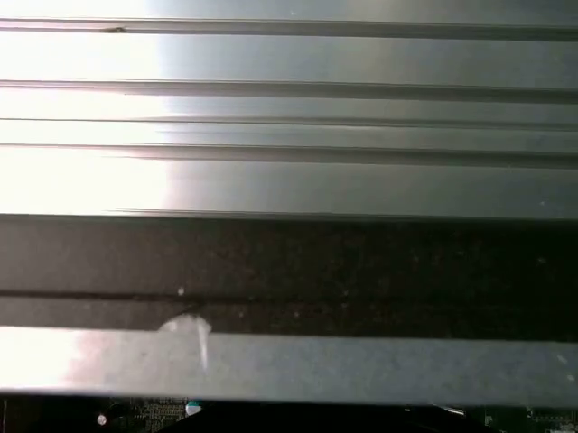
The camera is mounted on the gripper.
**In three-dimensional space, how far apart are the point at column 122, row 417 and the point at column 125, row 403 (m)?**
0.007 meters

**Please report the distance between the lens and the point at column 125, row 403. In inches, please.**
7.1 inches

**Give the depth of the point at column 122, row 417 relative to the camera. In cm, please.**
17.9 centimeters

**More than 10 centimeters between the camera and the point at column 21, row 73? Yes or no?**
yes

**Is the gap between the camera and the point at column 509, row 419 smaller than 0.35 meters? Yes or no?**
yes

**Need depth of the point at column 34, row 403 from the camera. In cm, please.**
16.1 centimeters

